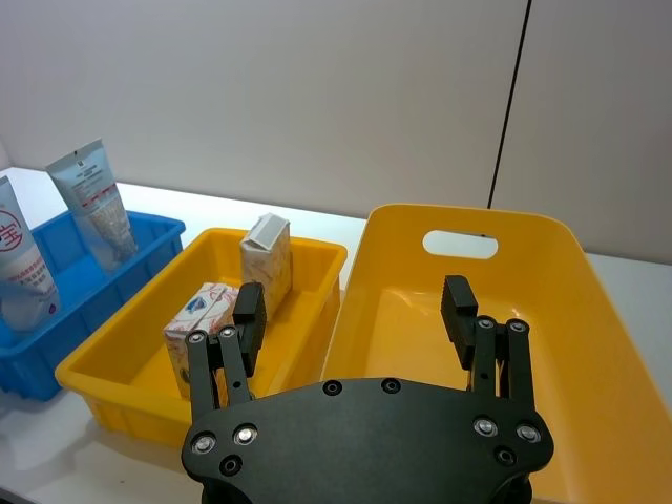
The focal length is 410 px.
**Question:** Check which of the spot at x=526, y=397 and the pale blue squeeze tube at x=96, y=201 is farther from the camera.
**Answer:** the pale blue squeeze tube at x=96, y=201

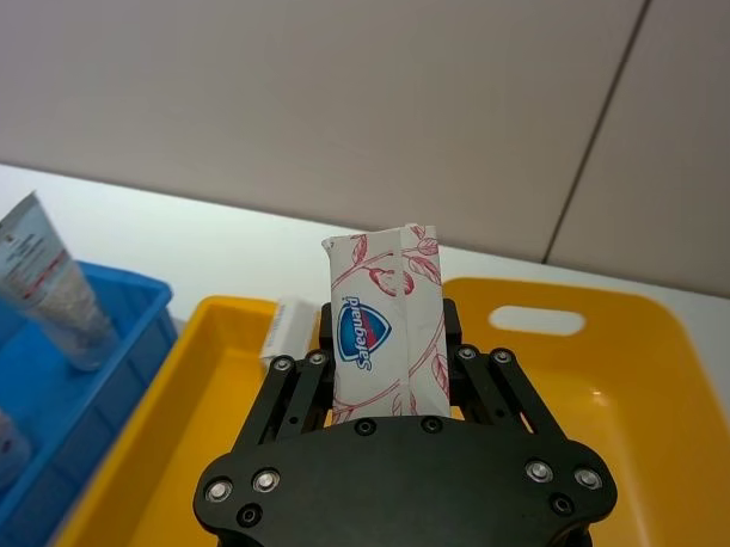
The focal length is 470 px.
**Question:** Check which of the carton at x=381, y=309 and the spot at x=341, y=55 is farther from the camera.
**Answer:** the spot at x=341, y=55

